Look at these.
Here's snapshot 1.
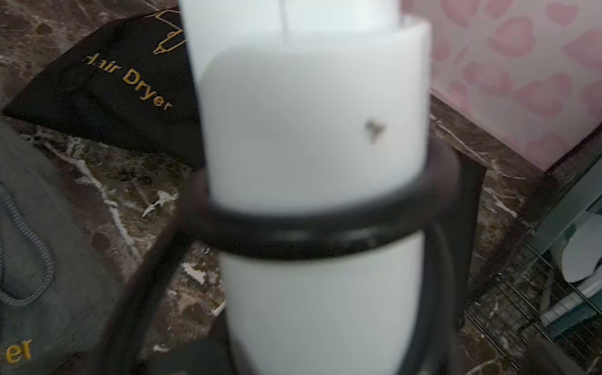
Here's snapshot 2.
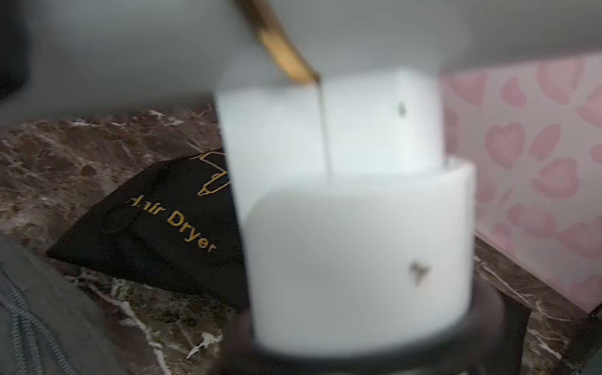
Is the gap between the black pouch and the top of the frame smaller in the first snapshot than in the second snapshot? Yes
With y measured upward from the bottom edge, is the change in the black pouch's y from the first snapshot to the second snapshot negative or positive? Negative
